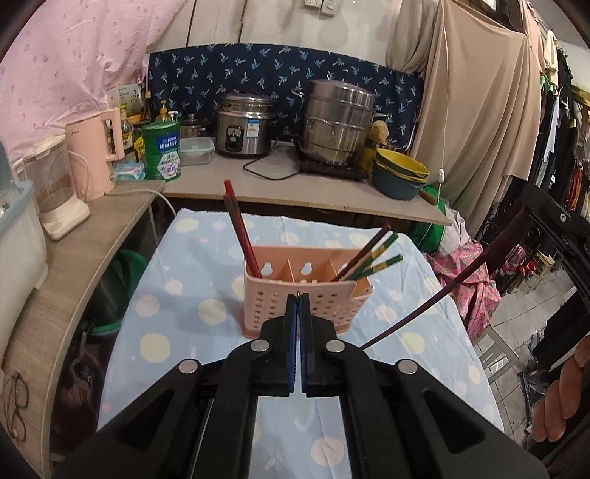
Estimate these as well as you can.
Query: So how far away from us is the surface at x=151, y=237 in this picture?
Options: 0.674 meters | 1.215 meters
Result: 0.674 meters
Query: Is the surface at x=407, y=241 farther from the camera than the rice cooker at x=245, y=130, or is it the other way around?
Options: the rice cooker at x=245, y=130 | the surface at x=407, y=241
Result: the rice cooker at x=245, y=130
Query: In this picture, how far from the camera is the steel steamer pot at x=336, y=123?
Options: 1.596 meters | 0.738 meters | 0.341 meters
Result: 0.738 meters
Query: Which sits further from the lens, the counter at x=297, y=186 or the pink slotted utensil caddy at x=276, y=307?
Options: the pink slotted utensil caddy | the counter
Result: the counter
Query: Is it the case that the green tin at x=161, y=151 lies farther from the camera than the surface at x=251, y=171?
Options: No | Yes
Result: No
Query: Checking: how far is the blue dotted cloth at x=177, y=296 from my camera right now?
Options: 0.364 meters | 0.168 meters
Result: 0.364 meters
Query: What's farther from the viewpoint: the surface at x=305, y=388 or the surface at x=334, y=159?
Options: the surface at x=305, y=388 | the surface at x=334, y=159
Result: the surface at x=334, y=159
